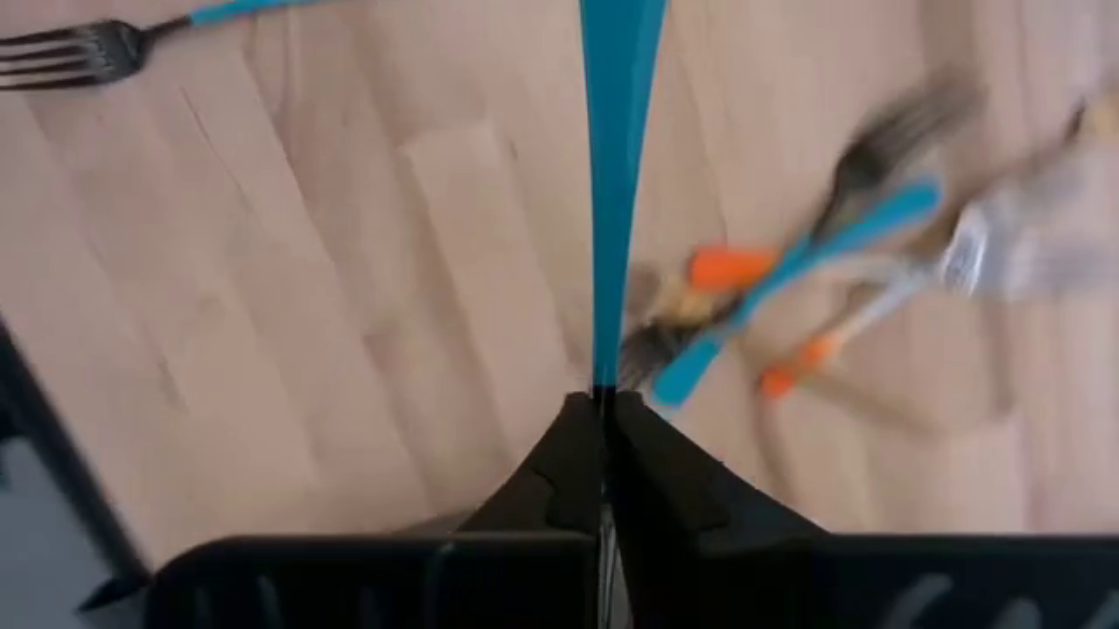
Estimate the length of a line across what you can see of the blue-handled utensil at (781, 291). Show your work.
Physical size ≈ 17.3 cm
Edges: (652, 390), (929, 180)
Size in the image = √((929 − 652)² + (390 − 180)²) = 348 px
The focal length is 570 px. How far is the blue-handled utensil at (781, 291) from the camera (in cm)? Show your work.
Distance from the camera = focal length × physical size ÷ size in the image = 570 × 17.3 ÷ 348 = 28.3 cm
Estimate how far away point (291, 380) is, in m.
0.274
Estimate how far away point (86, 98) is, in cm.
23.6
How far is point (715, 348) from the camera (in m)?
0.289
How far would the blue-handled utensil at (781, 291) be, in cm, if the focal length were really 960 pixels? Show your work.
Distance from the camera = focal length × physical size ÷ size in the image = 960 × 17.3 ÷ 348 = 47.7 cm
